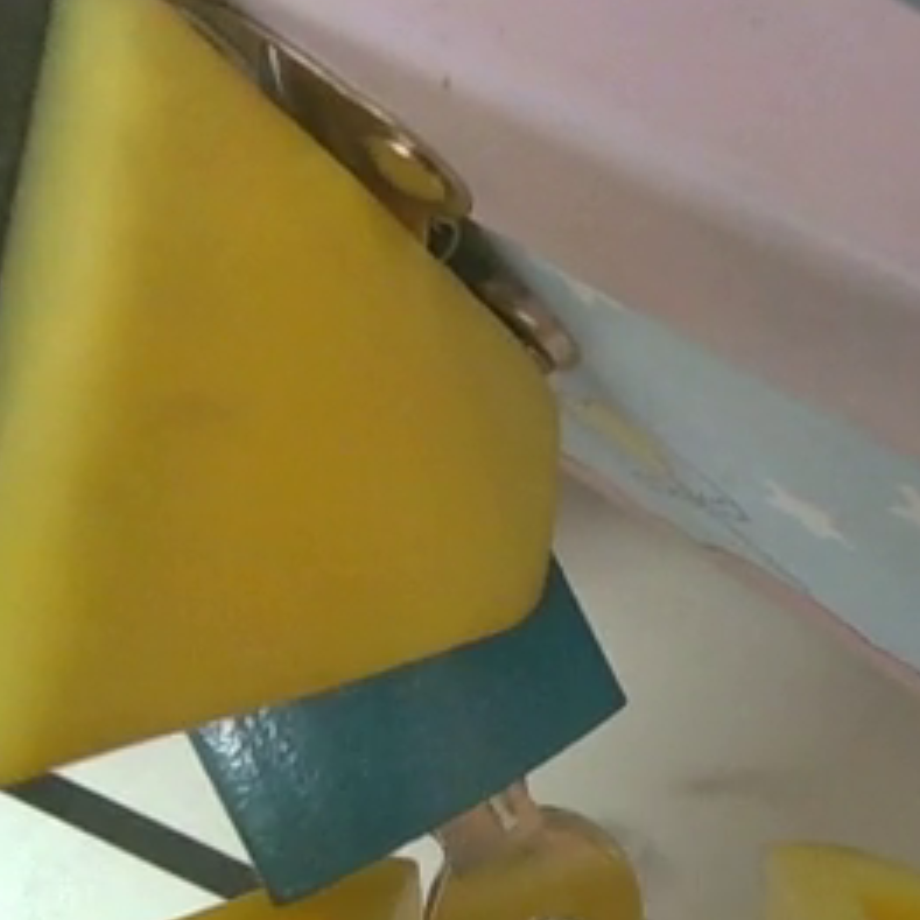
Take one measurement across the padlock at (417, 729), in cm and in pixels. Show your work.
Actual size ≈ 2.5 cm
Edges: (233, 821), (596, 640)
Size in the image = sqrt((596 - 233)^2 + (821 - 640)^2) = 406 px
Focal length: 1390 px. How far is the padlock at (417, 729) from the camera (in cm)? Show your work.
Depth = focal length * actual size / size in the image = 1390 * 2.5 / 406 = 8.6 cm
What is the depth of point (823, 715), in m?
0.138
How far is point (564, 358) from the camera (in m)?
0.092
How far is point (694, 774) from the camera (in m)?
0.138
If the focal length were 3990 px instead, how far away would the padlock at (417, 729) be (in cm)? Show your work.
Depth = focal length * actual size / size in the image = 3990 * 2.5 / 406 = 24.6 cm
